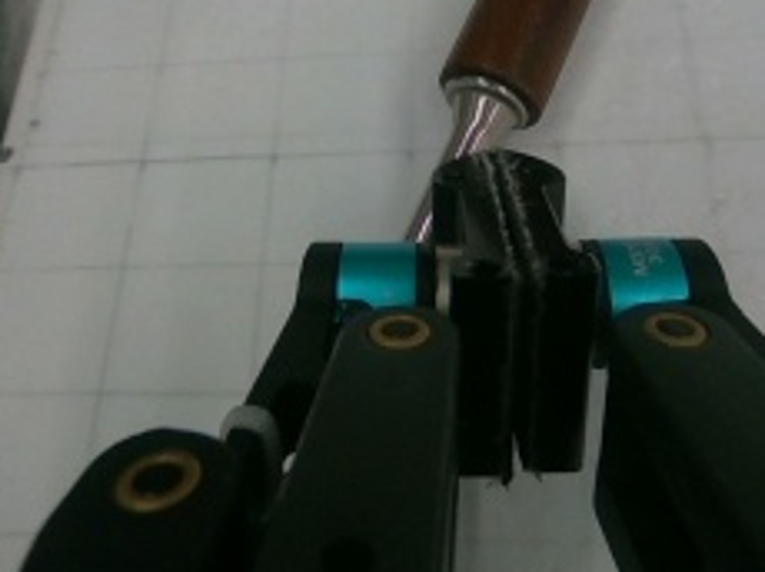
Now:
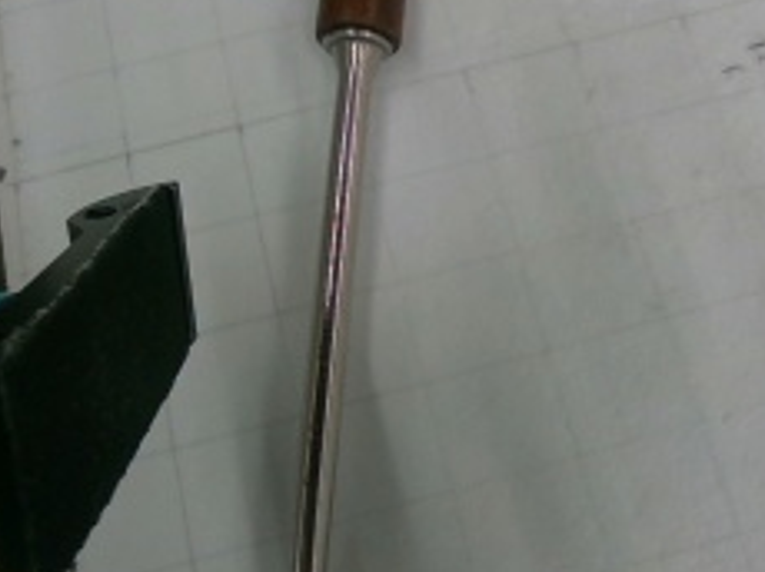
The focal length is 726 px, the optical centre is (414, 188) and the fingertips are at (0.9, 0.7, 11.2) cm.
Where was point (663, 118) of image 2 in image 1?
out of view
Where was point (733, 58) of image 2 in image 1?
out of view
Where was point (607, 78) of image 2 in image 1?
[744, 191]
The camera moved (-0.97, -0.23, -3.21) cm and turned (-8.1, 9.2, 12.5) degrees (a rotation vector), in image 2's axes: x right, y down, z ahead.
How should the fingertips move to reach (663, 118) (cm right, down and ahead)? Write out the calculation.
Same point in image 1: out of view, so can't triangulate
Depth by eye: about 14.7 cm
Right of the camera = (x - centre x) * depth / focal length = (663 - 414) * 14.7 / 726 = 5.0 cm
Down from the camera = (y - centre y) * depth / focal length = (118 - 188) * 14.7 / 726 = -1.4 cm
From the fingertips = (right, down, depth) - fingertips = (5.0, -1.4, 14.7) - (0.9, 0.7, 11.2) = (4.1, -2.1, 3.5) cm
Is that point where the fingertips would close? no
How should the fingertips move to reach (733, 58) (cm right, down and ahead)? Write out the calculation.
Same point in image 1: out of view, so can't triangulate
Depth by eye: about 15.1 cm
Right of the camera = (x - centre x) * depth / focal length = (733 - 414) * 15.1 / 726 = 6.6 cm
Down from the camera = (y - centre y) * depth / focal length = (58 - 188) * 15.1 / 726 = -2.7 cm
From the fingertips = (right, down, depth) - fingertips = (6.6, -2.7, 15.1) - (0.9, 0.7, 11.2) = (5.7, -3.4, 3.9) cm
Is that point where the fingertips would close? no
